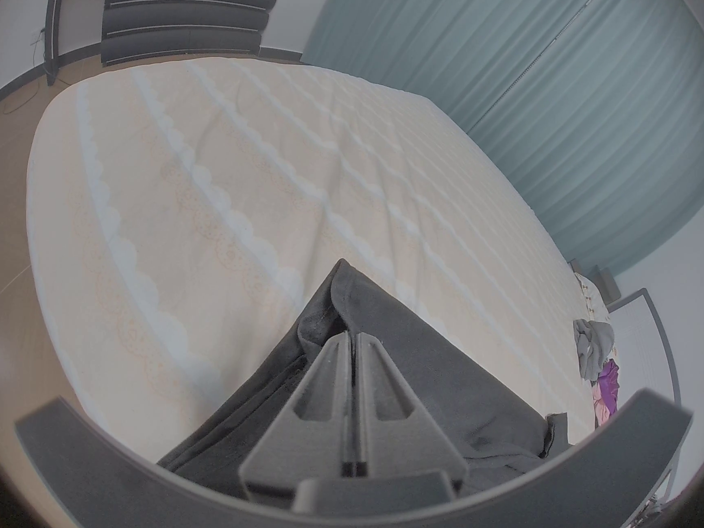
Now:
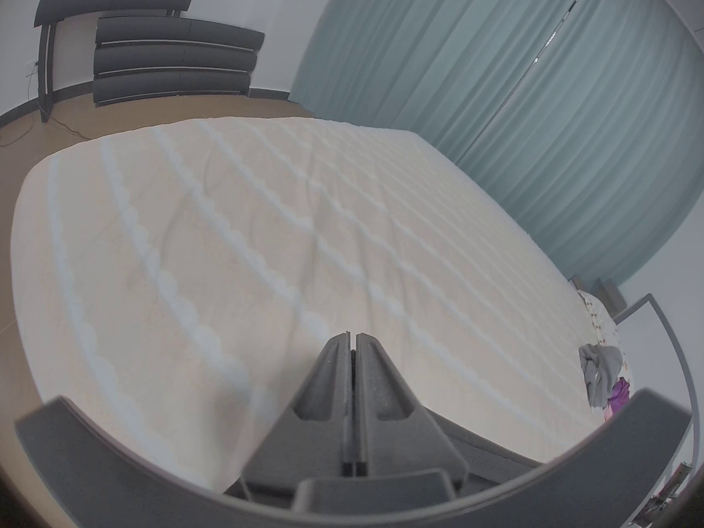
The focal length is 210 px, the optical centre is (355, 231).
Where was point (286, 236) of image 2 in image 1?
[313, 153]
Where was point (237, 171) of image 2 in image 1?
[266, 99]
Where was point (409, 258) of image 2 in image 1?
[423, 193]
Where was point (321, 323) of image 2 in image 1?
[346, 225]
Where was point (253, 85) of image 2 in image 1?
[263, 44]
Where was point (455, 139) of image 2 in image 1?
[469, 109]
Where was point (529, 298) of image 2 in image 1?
[530, 260]
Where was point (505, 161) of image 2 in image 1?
[516, 136]
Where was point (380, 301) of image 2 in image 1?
[398, 219]
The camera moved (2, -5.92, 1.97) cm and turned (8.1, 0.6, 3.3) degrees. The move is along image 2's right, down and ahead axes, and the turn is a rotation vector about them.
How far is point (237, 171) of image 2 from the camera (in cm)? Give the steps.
Match in image 1: (266, 99)
Lens distortion: too large to triangulate
Depth by eye ≈ 25.1 cm
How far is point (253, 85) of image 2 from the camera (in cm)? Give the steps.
Match in image 1: (263, 44)
Lens distortion: too large to triangulate
Depth by eye ≈ 168.6 cm
